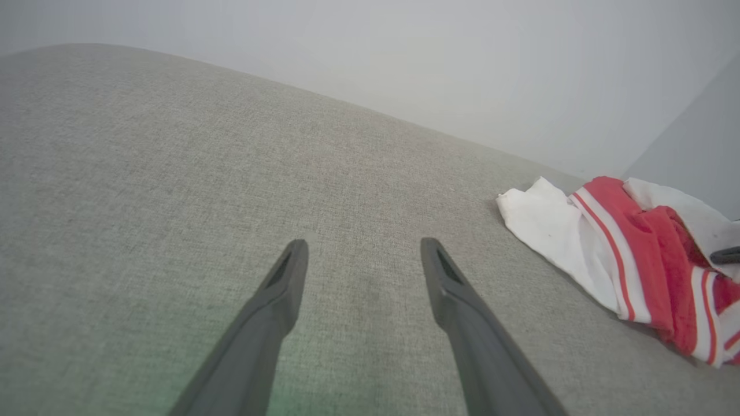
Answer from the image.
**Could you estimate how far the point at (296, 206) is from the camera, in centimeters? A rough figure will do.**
roughly 18 centimetres

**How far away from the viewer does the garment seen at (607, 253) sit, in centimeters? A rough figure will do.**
roughly 21 centimetres

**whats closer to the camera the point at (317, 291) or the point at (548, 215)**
the point at (317, 291)

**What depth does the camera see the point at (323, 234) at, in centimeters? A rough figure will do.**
roughly 17 centimetres

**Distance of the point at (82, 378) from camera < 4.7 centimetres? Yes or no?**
no

